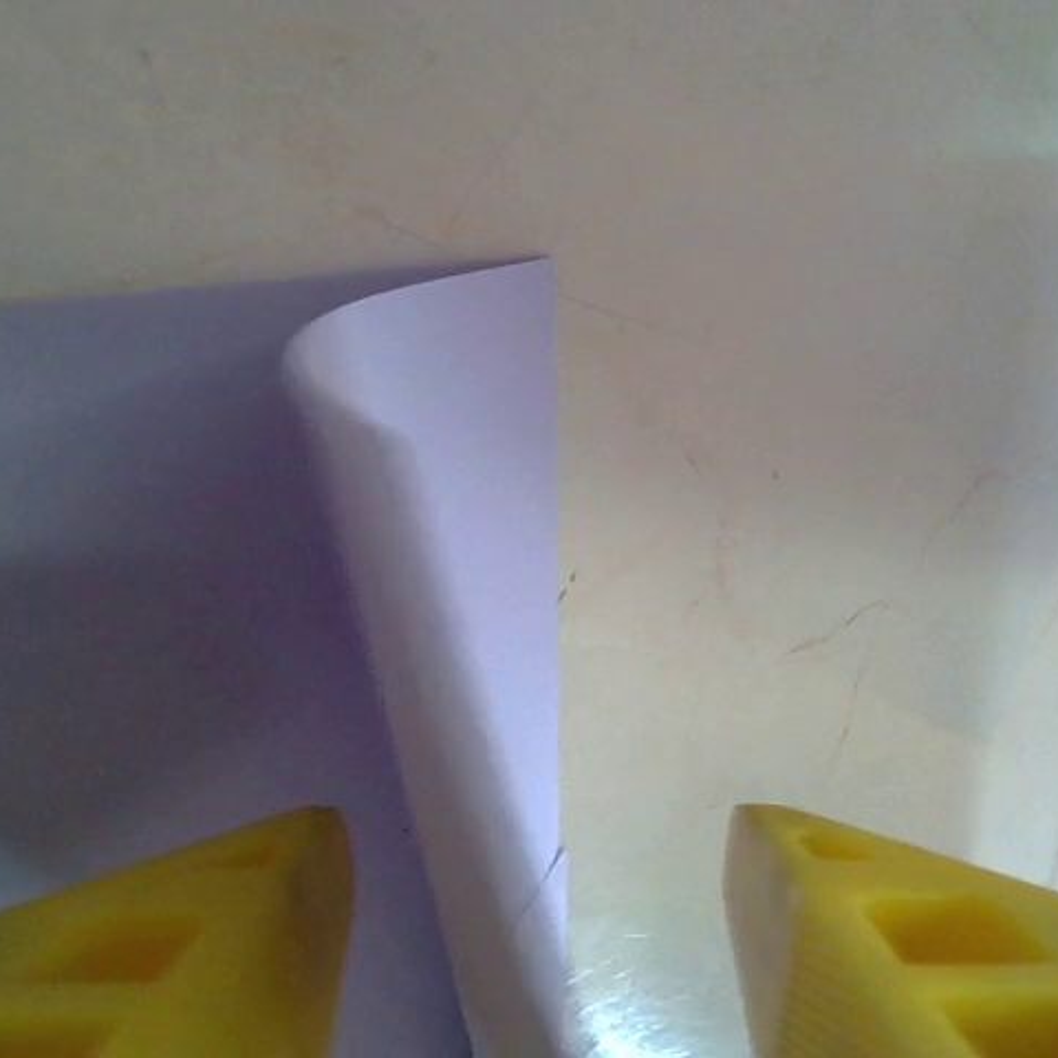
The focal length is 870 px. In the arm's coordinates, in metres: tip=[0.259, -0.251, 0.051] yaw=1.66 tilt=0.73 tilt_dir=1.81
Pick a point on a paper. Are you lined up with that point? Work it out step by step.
Paper: pixel (446, 574)
Spot straight below the gripper: (367, 720)
Offset right in the picture ≈ 0.014 m
Offset up in the picture ≈ 0.018 m
Picture right, in the arm's axes = (cos(yaw), sin(yaw)) = (cos(1.66), sin(1.66)) = (-0.089, 0.996)
Picture up, in the arm's axes = (-sin(yaw), cos(yaw)) = (-0.996, -0.089)
Move = offset right × picture right + offset up × picture up = 0.014 × (-0.089, 0.996) + 0.018 × (-0.996, -0.089) = (-0.019, 0.012) m
New position = tip + move = (0.259, -0.251) + (-0.019, 0.012) = (0.240, -0.239) m
Distance to move = √((-0.019)² + 0.012²) = 0.022 m
Lined up (within 0.02 m)? 0.022 ≥ 0.02, so no
